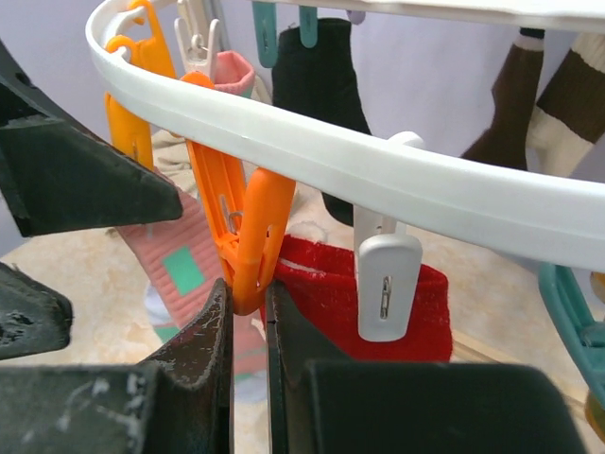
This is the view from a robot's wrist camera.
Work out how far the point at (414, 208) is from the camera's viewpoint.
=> 8.3 centimeters
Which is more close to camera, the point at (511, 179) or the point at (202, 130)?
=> the point at (511, 179)
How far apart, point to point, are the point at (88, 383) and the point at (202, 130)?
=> 8.0 centimeters
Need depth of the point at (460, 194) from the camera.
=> 7.8 centimeters
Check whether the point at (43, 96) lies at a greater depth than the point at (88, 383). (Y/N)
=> Y
